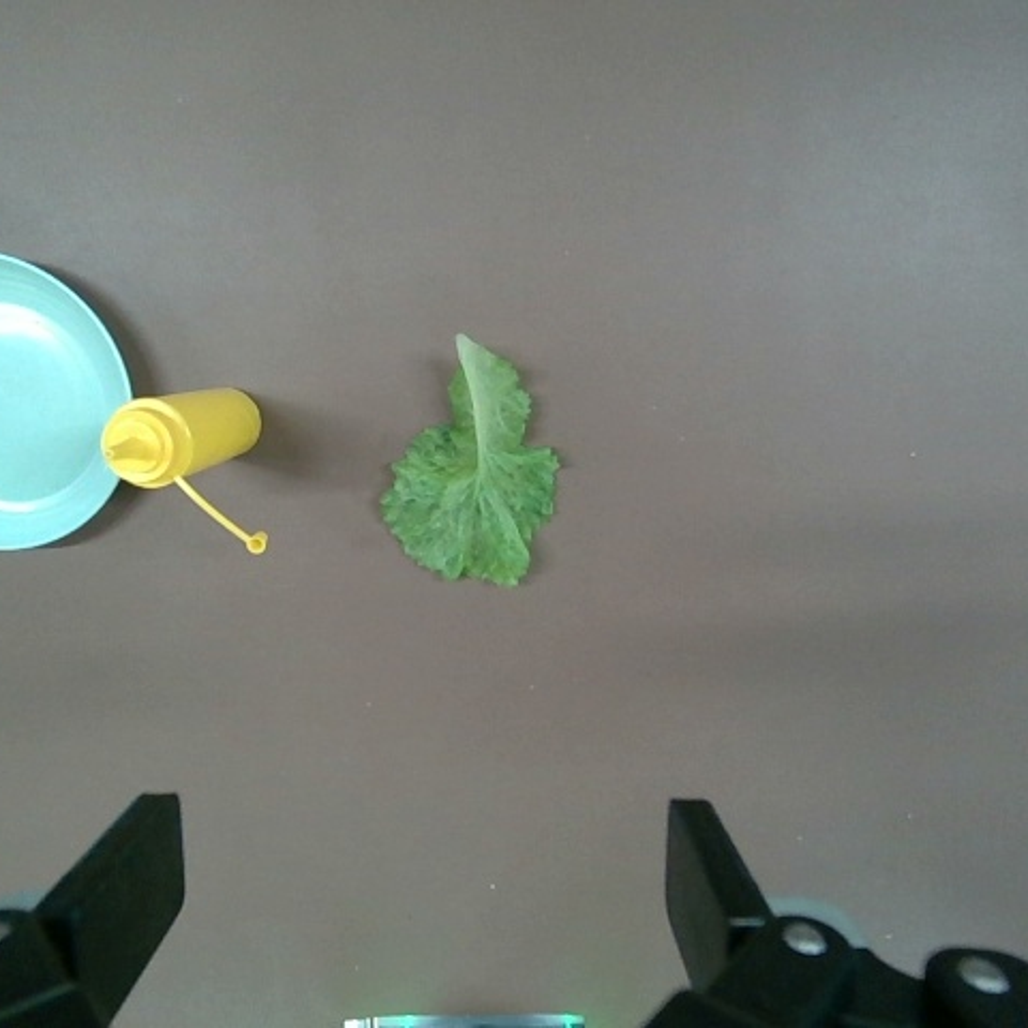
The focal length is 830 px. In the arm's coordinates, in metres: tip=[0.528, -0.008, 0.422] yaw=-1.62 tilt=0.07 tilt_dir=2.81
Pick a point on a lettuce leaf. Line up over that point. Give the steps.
Lettuce leaf: at (465, 504)
Going straight down, the gripper lands at: (476, 495)
Offset right in the image ~ -0.008 m
Offset up in the image ~ -0.006 m
Image right, in the arm's axes = (cos(yaw), sin(yaw)) = (cos(-1.62), sin(-1.62)) = (-0.049, -0.999)
Image up, in the arm's axes = (-sin(yaw), cos(yaw)) = (0.999, -0.049)
Move = offset right * image right + offset up * image up = -0.008 * (-0.049, -0.999) + (-0.006) * (0.999, -0.049) = (-0.006, 0.008) m
Goal = tip + move = (0.528, -0.008) + (-0.006, 0.008) = (0.522, 0.000) m
Length of the move = sqrt((-0.006)**2 + 0.008**2) = 0.010 m
Already lined up (within 0.02 m)? 0.010 < 0.02, so yes
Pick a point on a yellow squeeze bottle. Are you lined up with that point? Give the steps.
Yellow squeeze bottle: at (161, 440)
Going straight down, the gripper lands at: (476, 495)
Offset right in the image ~ -0.159 m
Offset up in the image ~ 0.052 m
Image right, in the arm's axes = (cos(yaw), sin(yaw)) = (cos(-1.62), sin(-1.62)) = (-0.049, -0.999)
Image up, in the arm's axes = (-sin(yaw), cos(yaw)) = (0.999, -0.049)
Move = offset right * image right + offset up * image up = -0.159 * (-0.049, -0.999) + 0.052 * (0.999, -0.049) = (0.060, 0.156) m
Goal = tip + move = (0.528, -0.008) + (0.060, 0.156) = (0.588, 0.148) m
Length of the move = sqrt(0.060**2 + 0.156**2) = 0.167 m
Lined up (within 0.02 m)? 0.167 >= 0.02, so no
